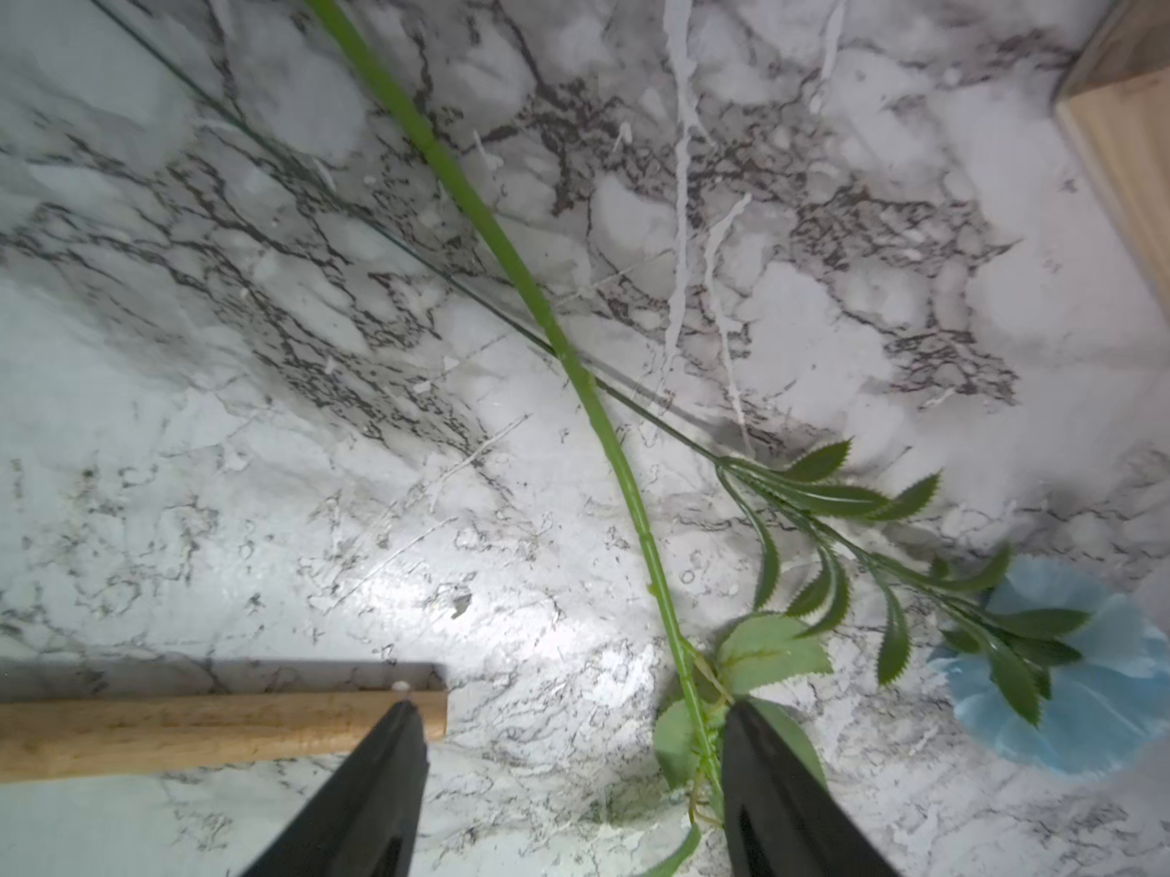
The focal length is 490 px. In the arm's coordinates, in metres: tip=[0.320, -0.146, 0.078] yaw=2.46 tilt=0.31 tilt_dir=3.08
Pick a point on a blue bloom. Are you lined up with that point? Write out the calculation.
Blue bloom: at (1111, 704)
Where the gripper would land: (511, 555)
Gap right in the image ~ 0.199 m
Gap up in the image ~ -0.053 m
Image right, in the arm's axes = (cos(yaw), sin(yaw)) = (cos(2.46), sin(2.46)) = (-0.777, 0.630)
Image up, in the arm's axes = (-sin(yaw), cos(yaw)) = (-0.630, -0.777)
Move = gap right * image right + gap up * image up = 0.199 * (-0.777, 0.630) + (-0.053) * (-0.630, -0.777) = (-0.121, 0.167) m
Goal = tip + move = (0.320, -0.146) + (-0.121, 0.167) = (0.199, 0.021) m
Distance to move = sqrt((-0.121)**2 + 0.167**2) = 0.206 m
Lined up (within 0.02 m)? 0.206 >= 0.02, so no
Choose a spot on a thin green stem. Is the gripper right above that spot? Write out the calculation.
Thin green stem: at (399, 111)
Where the gripper would land: (511, 555)
Gap right in the image ~ -0.023 m
Gap up in the image ~ 0.113 m
Image right, in the arm's axes = (cos(yaw), sin(yaw)) = (cos(2.46), sin(2.46)) = (-0.777, 0.630)
Image up, in the arm's axes = (-sin(yaw), cos(yaw)) = (-0.630, -0.777)
Move = gap right * image right + gap up * image up = -0.023 * (-0.777, 0.630) + 0.113 * (-0.630, -0.777) = (-0.053, -0.102) m
Goal = tip + move = (0.320, -0.146) + (-0.053, -0.102) = (0.267, -0.248) m
Distance to move = sqrt((-0.053)**2 + (-0.102)**2) = 0.115 m
Lined up (within 0.02 m)? 0.115 >= 0.02, so no
